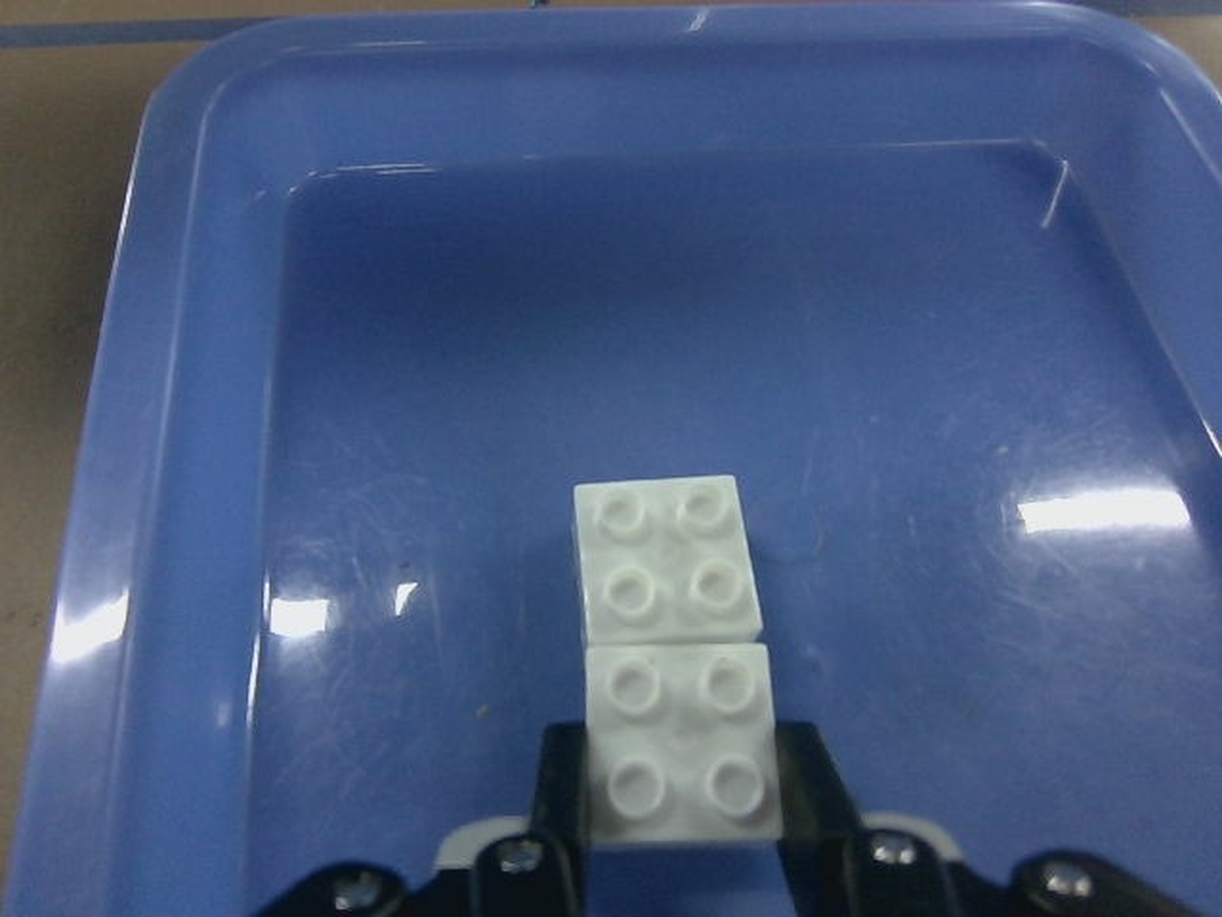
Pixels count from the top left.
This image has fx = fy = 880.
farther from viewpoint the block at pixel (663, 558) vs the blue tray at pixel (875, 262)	blue tray
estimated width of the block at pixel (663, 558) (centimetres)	3
